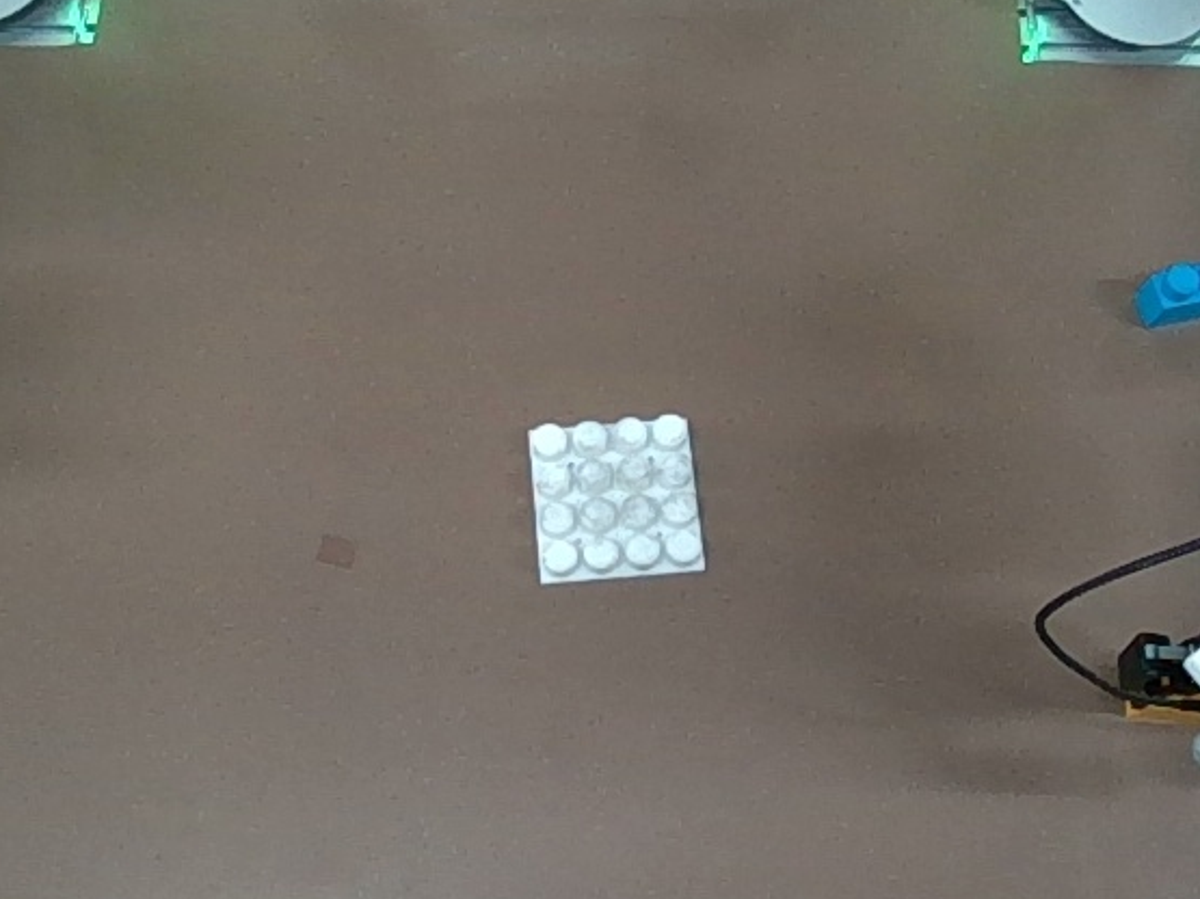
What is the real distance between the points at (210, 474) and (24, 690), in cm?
21.8
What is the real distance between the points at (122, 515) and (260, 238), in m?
0.27
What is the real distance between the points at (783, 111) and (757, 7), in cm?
10.7
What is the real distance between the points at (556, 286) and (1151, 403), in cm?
49.6
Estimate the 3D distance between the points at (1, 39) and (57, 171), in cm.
15.6
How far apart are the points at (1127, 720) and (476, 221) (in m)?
0.66
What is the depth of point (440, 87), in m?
1.24
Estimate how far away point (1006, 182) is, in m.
1.21
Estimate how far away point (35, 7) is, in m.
1.29
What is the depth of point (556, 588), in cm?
109.7
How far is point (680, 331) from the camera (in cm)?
117.2
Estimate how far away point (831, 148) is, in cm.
123.2
